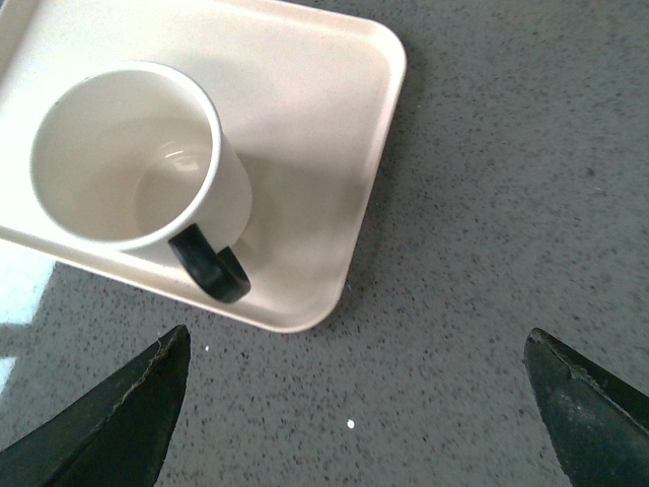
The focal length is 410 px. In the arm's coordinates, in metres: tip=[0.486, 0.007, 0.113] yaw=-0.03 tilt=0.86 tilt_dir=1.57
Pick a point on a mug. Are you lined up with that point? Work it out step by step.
Mug: at (138, 175)
Going straight down, the gripper lands at: (343, 368)
Error right in the picture ≈ -0.139 m
Error up in the picture ≈ 0.121 m
Picture right, in the arm's axes = (cos(yaw), sin(yaw)) = (cos(-0.03), sin(-0.03)) = (1.000, -0.030)
Picture up, in the arm's axes = (-sin(yaw), cos(yaw)) = (0.030, 1.000)
Move = error right * picture right + error up * picture up = -0.139 * (1.000, -0.030) + 0.121 * (0.030, 1.000) = (-0.135, 0.125) m
Goal = tip + move = (0.486, 0.007) + (-0.135, 0.125) = (0.351, 0.132) m
Distance to move = sqrt((-0.135)^2 + 0.125^2) = 0.184 m
Lined up (within 0.02 m)? 0.184 >= 0.02, so no
